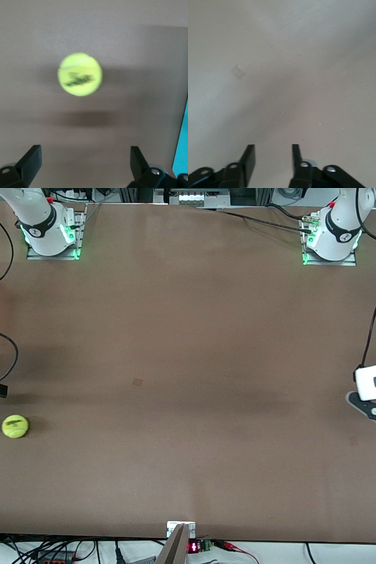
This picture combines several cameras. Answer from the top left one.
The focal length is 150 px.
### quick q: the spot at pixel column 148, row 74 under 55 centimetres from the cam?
Yes

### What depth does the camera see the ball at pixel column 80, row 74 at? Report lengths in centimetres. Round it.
21 centimetres or so.

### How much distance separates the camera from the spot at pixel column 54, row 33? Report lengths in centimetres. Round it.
26 centimetres.

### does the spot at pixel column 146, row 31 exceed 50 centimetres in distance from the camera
No

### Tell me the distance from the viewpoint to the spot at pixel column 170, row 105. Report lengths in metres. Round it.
Roughly 0.29 metres.

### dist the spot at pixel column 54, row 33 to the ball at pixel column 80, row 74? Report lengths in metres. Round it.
Estimated: 0.10 metres.

